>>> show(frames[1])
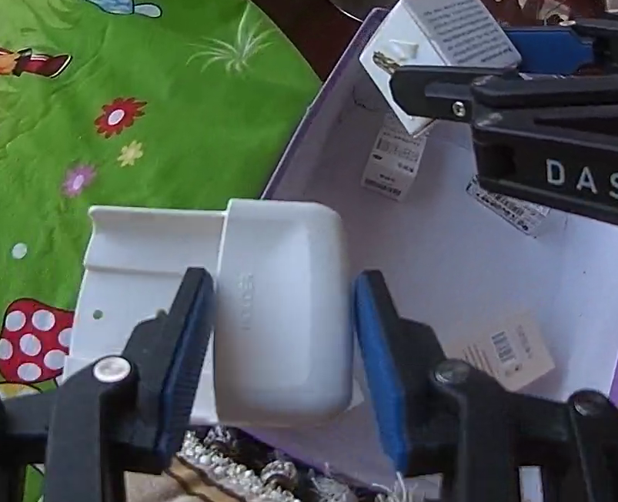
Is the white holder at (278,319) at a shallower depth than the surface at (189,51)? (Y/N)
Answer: Y
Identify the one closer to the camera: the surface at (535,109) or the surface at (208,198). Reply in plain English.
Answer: Of the surface at (535,109) and the surface at (208,198), the shallower in depth is the surface at (535,109).
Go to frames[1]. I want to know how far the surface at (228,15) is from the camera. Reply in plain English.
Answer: The z-distance from the camera to the surface at (228,15) is 31.3 centimeters.
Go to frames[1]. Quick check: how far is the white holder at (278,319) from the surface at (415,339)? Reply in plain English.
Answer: The real-world distance between the white holder at (278,319) and the surface at (415,339) is approximately 3.4 centimeters.
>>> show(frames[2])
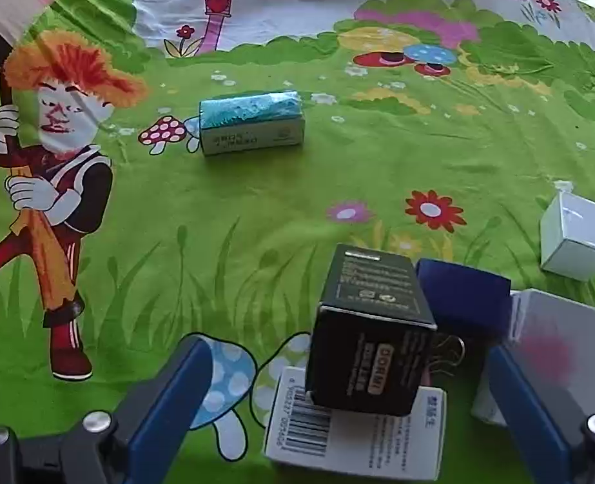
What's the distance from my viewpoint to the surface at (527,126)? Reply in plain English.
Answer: The z-distance from the camera to the surface at (527,126) is 30.4 centimeters.
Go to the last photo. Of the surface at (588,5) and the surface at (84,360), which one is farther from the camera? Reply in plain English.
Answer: Comparing the surface at (84,360) with the surface at (588,5), the object at greater depth is the surface at (588,5).
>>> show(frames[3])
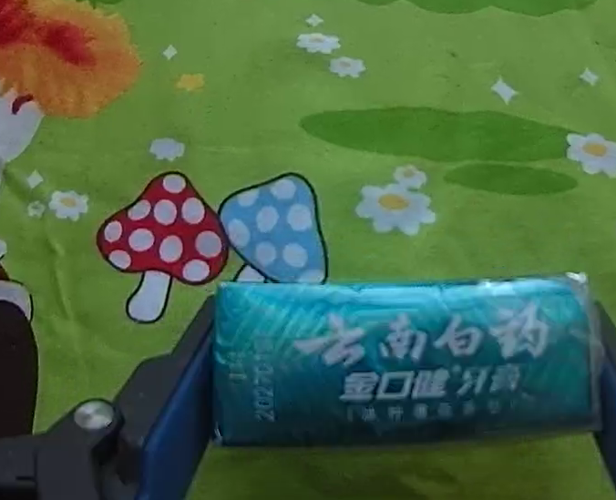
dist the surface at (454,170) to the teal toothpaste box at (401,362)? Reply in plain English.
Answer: The real-world distance between the surface at (454,170) and the teal toothpaste box at (401,362) is approximately 7.6 centimeters.
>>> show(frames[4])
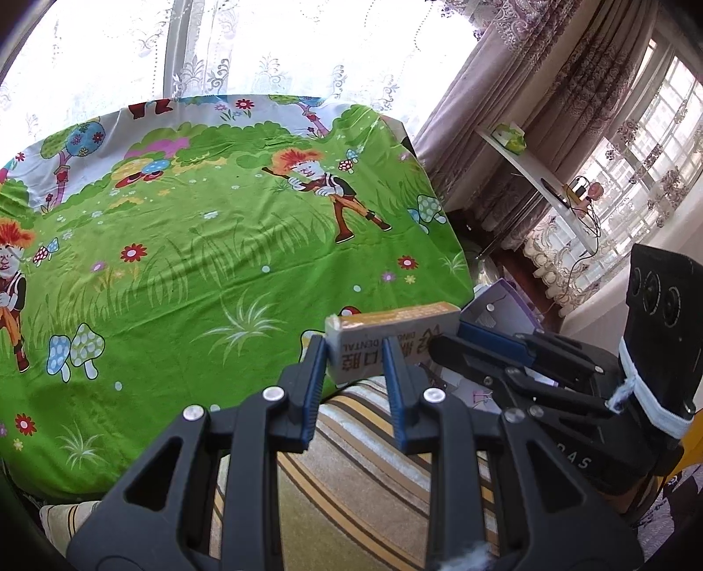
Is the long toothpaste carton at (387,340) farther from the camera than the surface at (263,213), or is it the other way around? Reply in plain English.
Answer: Looking at the long toothpaste carton at (387,340) and the surface at (263,213), the one further back is the surface at (263,213).
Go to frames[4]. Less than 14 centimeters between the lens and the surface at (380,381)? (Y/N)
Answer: N
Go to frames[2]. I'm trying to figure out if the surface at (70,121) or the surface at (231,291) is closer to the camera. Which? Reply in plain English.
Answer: Checking the surface at (70,121) against the surface at (231,291), the one with less depth is the surface at (231,291).
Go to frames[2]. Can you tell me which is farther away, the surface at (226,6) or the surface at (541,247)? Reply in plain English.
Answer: In terms of distance to the camera, between the surface at (226,6) and the surface at (541,247) the larger belongs to the surface at (226,6).
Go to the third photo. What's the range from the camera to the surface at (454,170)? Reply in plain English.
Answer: Looking through the camera, the surface at (454,170) is about 15.1 centimeters away.
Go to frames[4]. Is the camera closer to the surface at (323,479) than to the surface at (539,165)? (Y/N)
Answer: Y
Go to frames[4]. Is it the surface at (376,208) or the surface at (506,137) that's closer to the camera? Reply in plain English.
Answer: Between the surface at (506,137) and the surface at (376,208), the nearer to the camera turns out to be the surface at (376,208).
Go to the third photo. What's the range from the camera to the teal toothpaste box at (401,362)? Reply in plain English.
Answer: The teal toothpaste box at (401,362) has a depth from the camera of 9.3 centimeters.
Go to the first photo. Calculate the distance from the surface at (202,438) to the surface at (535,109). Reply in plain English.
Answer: The distance separating the surface at (202,438) and the surface at (535,109) is roughly 19.8 centimeters.
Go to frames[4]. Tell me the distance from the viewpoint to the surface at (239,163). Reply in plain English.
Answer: The picture puts the surface at (239,163) at a depth of 43.3 centimeters.
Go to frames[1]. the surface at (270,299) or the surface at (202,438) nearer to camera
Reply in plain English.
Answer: Comparing the surface at (270,299) and the surface at (202,438), the smaller distance from the camera belongs to the surface at (270,299).
